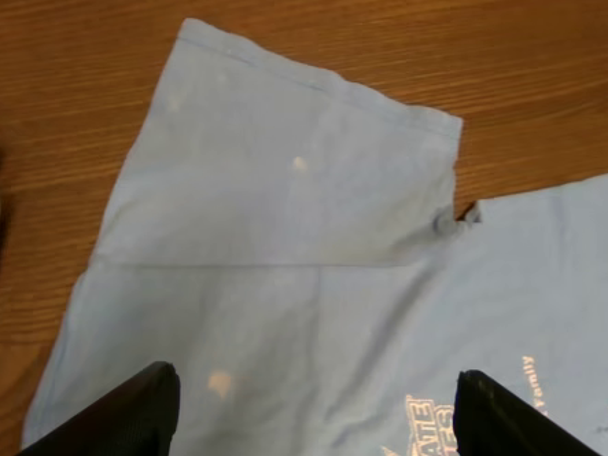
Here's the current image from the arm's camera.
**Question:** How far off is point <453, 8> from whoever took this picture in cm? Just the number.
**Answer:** 33.0

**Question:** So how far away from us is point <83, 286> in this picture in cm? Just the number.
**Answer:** 26.0

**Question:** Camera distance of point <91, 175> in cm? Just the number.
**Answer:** 27.2

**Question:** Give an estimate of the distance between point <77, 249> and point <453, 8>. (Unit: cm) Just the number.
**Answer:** 30.9

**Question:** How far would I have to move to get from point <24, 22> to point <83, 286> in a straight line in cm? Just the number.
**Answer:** 17.1

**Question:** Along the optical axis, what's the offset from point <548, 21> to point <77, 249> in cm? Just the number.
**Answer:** -7.8

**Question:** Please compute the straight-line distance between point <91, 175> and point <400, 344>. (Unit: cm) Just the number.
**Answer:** 21.6

